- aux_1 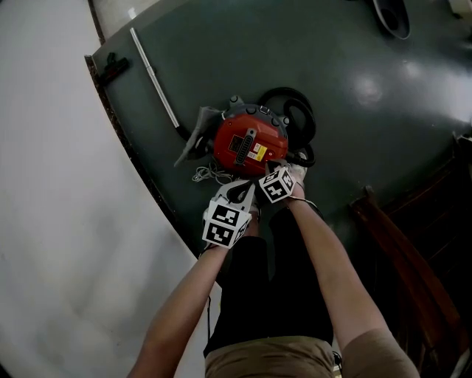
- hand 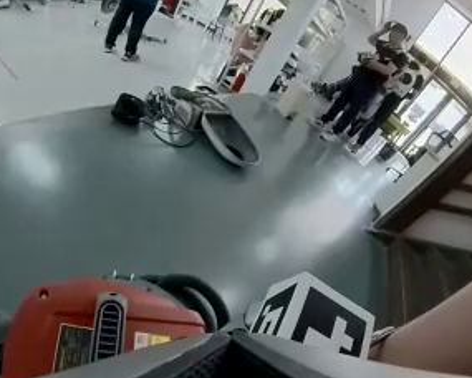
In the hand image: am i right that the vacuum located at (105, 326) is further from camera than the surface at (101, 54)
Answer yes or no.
No
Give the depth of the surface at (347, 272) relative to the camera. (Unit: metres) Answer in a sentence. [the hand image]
Relative to the camera, the surface at (347, 272) sits at a depth of 1.32 metres.
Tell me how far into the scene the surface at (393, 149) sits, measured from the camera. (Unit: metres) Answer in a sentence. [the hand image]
From the lens, the surface at (393, 149) is about 4.16 metres away.
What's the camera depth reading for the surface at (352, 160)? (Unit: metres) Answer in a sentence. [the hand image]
Seen from the camera, the surface at (352, 160) lies at a depth of 3.14 metres.
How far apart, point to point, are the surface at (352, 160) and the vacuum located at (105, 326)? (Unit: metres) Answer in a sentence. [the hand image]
Going straight from the surface at (352, 160) to the vacuum located at (105, 326) covers 3.40 metres.
